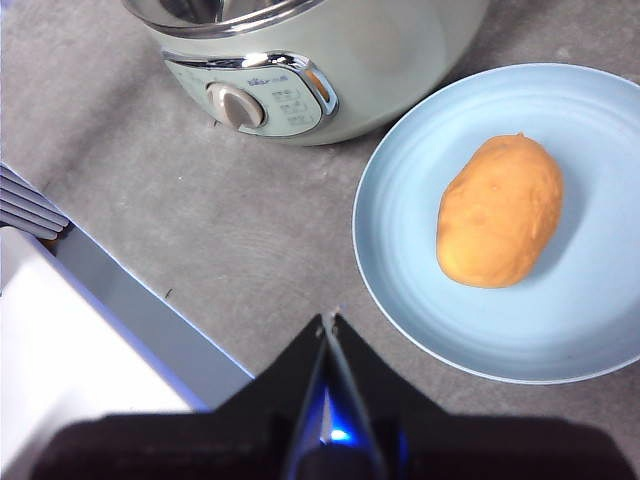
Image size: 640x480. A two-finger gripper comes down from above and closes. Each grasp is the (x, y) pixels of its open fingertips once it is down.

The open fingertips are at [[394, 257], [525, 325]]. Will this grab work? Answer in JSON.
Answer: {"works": false, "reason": "slips"}

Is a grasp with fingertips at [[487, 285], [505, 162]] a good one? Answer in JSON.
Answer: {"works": false, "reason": "too_narrow"}

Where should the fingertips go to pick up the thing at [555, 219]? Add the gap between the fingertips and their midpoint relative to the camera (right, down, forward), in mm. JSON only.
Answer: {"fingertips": [[437, 188], [571, 248]], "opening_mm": 82, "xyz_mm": [100, -13, 263]}

